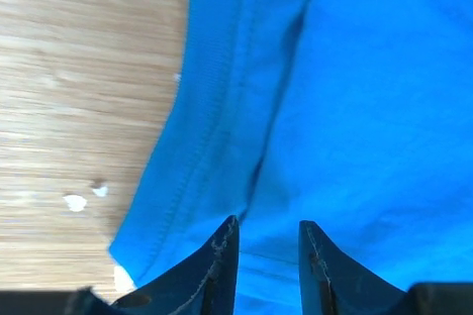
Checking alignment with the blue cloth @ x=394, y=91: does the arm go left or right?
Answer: Easy: right.
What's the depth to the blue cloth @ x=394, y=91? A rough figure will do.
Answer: 144 mm.
